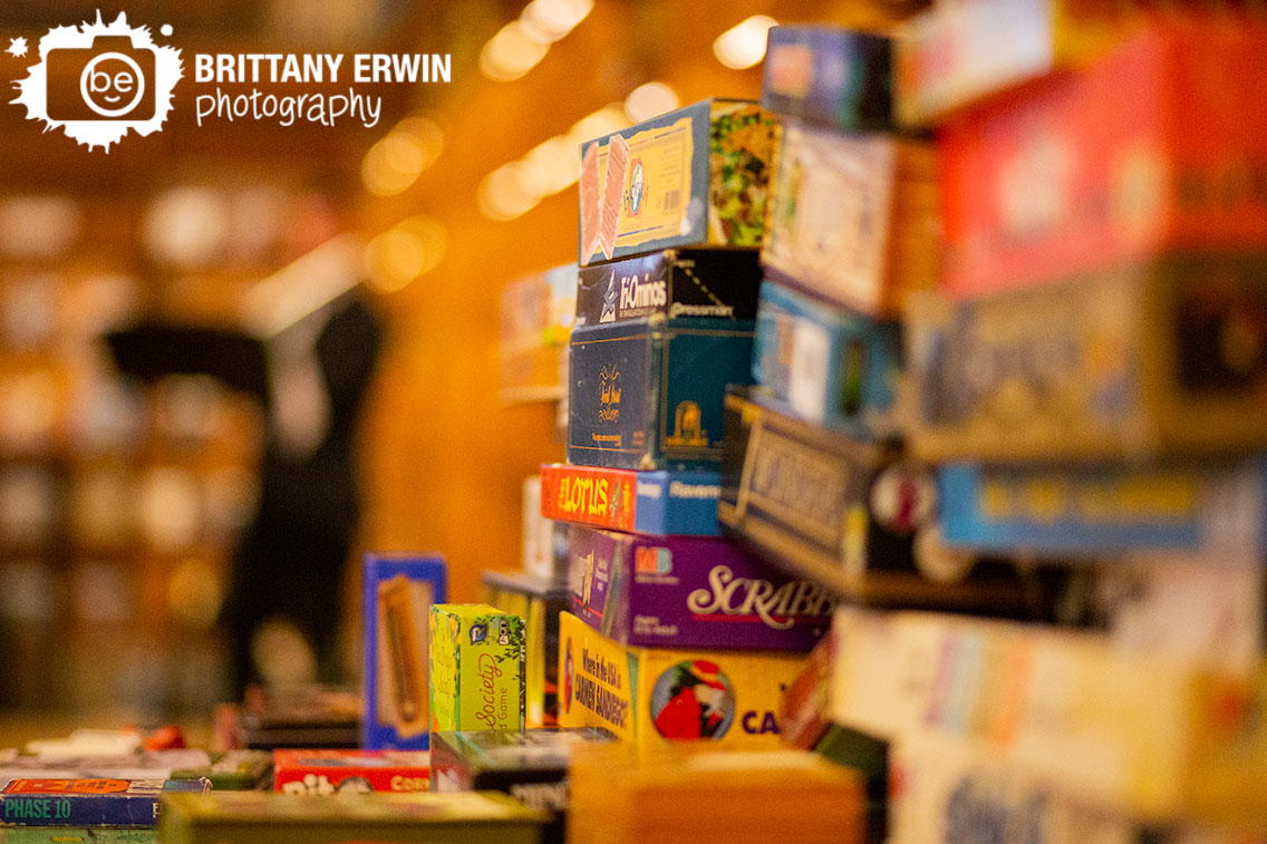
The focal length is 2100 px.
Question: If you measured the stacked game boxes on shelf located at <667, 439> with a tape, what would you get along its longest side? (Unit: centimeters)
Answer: About 45.3cm

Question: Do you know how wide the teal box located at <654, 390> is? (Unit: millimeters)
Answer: About 150mm

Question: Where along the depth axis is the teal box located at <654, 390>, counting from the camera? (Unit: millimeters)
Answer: About 1527mm

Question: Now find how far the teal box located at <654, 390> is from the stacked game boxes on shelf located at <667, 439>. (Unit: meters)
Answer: About 0.037m

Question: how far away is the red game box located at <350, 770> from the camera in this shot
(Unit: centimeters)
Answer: About 155.2cm

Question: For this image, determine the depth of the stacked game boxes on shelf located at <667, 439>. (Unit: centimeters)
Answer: About 152.4cm

